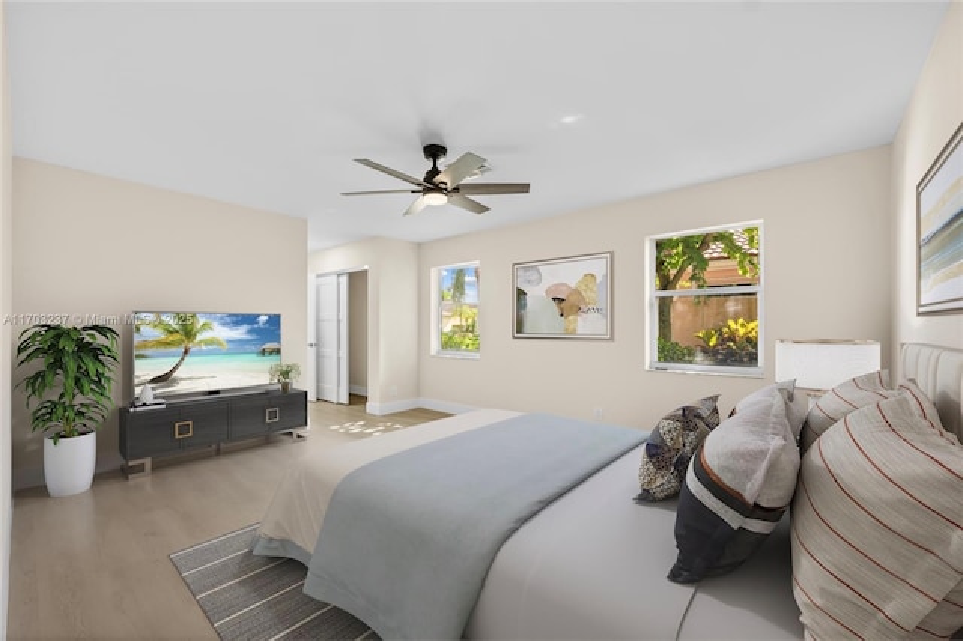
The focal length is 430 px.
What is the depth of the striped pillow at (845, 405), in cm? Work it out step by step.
Edge pixels: (800, 432), (887, 373)
Physical span: about 36.6 cm
Span in pixels = sqrt((887 - 800)^2 + (432 - 373)^2) = 105 px
Depth = focal length * physical span / span in pixels = 430 * 36.6 / 105 = 149.9 cm
